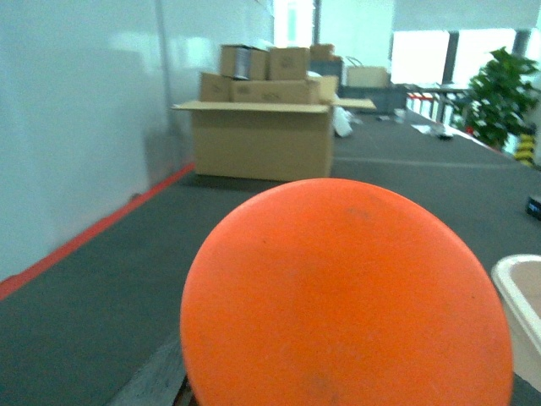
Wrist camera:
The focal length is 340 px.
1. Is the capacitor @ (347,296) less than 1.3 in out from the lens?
no
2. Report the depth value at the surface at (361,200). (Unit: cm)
7.3 cm.
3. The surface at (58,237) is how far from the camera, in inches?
The depth is 29.4 in.
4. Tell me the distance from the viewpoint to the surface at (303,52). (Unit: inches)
The surface at (303,52) sits about 40.4 in away.
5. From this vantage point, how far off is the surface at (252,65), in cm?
Depth: 107.7 cm.
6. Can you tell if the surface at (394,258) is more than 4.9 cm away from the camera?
yes
